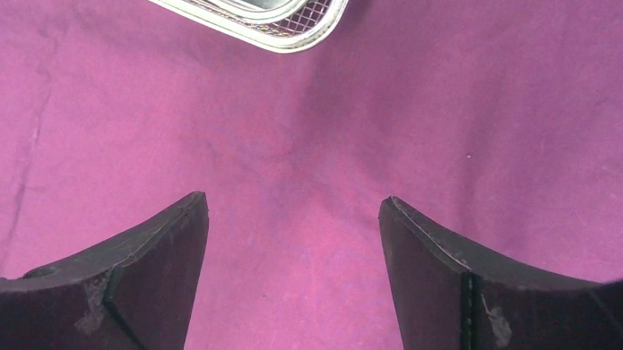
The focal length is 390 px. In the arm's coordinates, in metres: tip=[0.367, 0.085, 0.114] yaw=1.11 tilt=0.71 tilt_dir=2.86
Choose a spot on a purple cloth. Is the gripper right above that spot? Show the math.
Purple cloth: at (482, 101)
Going straight down, the gripper lands at: (318, 158)
Offset right in the picture: about 0.096 m
Offset up in the picture: about 0.036 m
Picture right, in the arm's axes = (cos(yaw), sin(yaw)) = (cos(1.11), sin(1.11)) = (0.445, 0.896)
Picture up, in the arm's axes = (-sin(yaw), cos(yaw)) = (-0.896, 0.445)
Move = offset right * picture right + offset up * picture up = 0.096 * (0.445, 0.896) + 0.036 * (-0.896, 0.445) = (0.010, 0.102) m
New position = tip + move = (0.367, 0.085) + (0.010, 0.102) = (0.377, 0.187) m
Length of the move = sqrt(0.010^2 + 0.102^2) = 0.102 m
Lined up (within 0.02 m)? 0.102 >= 0.02, so no
